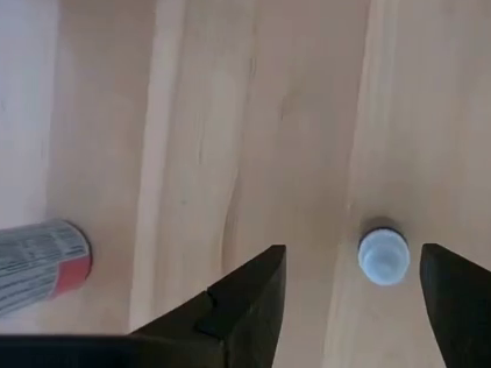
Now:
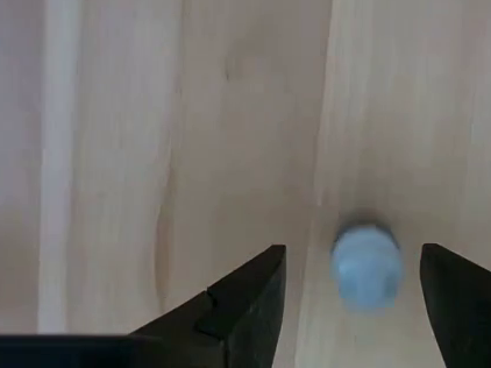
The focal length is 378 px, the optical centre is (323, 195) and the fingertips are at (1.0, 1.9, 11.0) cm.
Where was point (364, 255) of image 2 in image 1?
[382, 249]
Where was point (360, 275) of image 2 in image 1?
[379, 264]
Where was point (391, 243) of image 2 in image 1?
[402, 241]
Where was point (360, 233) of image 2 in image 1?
[379, 232]
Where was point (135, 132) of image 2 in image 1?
[211, 155]
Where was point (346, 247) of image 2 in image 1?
[368, 243]
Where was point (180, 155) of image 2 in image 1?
[244, 172]
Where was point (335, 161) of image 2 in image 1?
[361, 178]
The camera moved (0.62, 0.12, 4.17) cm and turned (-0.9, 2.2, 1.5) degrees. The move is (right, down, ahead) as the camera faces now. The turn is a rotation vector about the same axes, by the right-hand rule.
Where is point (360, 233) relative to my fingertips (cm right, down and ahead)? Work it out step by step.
Same point in image 1: (379, 232)
Lens distortion: small
With the camera's turn undone = (379, 232) rotated by (0.9, -2.2, -1.5) degrees = (365, 225)
Shift in y = 225 - 233 = -8 px, too small to triangulate
Depth by eye ~ 10.0 cm
Right of the camera = (x - centre x) * depth / focal length = (360 - 323) * 10.0 / 378 = 1.0 cm
Down from the camera = (y - centre y) * depth / focal length = (233 - 195) * 10.0 / 378 = 1.0 cm
Offset = (right, down, depth) - fingertips = (1.0, 1.0, 10.0) - (1.0, 1.9, 11.0) = (0.0, -0.9, -1.0) cm
Between the fingers? maybe
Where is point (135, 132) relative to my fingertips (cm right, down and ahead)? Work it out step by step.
Same point in image 1: (211, 155)
Lens distortion: small
With the camera's turn undone = (211, 155) rotated by (0.9, -2.2, -1.5) degrees = (194, 152)
Shift in x = 194 - 135 = 59 px
Pixels from centre = 194 - 323 = -129 px
Depth = (focal length * move right - pixels from centre * move ahead) / shift = (378 * 0.62 - (-129) * 4.17) / 59 = (234.36 - (-537.93)) / 59 = 772.29 / 59 = 13.1 cm
Right of the camera = (x - centre x) * depth / focal length = (135 - 323) * 13.1 / 378 = -6.5 cm
Down from the camera = (y - centre y) * depth / focal length = (132 - 195) * 13.1 / 378 = -2.2 cm
Offset = (right, down, depth) - fingertips = (-6.5, -2.2, 13.1) - (1.0, 1.9, 11.0) = (-7.5, -4.1, 2.1) cm
Between the fingers? no
